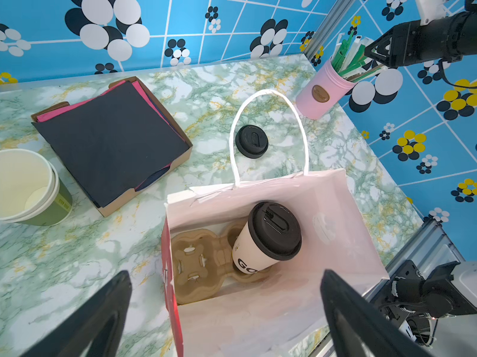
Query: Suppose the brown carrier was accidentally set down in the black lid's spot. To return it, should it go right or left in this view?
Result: left
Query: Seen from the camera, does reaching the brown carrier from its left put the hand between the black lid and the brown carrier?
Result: no
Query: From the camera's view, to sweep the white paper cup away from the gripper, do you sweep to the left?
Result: no
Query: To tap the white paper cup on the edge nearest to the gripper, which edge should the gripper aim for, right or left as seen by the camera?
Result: left
